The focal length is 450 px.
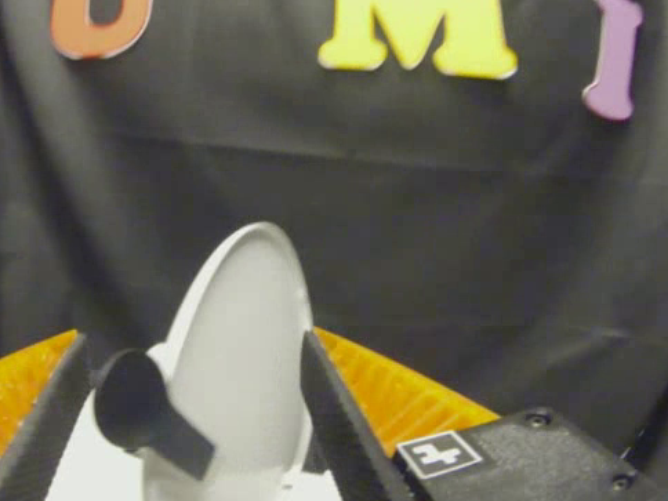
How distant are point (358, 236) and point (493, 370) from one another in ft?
1.806

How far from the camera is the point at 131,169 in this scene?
94.5 centimetres

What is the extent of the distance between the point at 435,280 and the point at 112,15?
1.032m

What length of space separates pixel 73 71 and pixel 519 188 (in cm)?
110.2

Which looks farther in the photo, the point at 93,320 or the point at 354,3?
the point at 93,320

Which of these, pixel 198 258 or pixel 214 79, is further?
pixel 198 258

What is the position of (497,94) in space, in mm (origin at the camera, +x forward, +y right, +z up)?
(830, 360, 339)

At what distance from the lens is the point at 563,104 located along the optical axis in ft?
2.705

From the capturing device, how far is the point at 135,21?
2.649ft

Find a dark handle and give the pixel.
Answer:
[149, 416]

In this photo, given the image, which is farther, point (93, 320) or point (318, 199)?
point (93, 320)

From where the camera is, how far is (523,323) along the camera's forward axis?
1.004 metres

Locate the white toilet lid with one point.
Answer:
(243, 396)

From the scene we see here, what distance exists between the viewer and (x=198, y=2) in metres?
0.796

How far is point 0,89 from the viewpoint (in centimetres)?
85.7

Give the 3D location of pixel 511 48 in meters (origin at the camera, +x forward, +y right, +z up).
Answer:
(0.792, 0.405, 0.441)

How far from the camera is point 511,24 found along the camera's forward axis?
2.530ft

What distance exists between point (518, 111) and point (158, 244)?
34.90 inches

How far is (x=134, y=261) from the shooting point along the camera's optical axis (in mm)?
1016
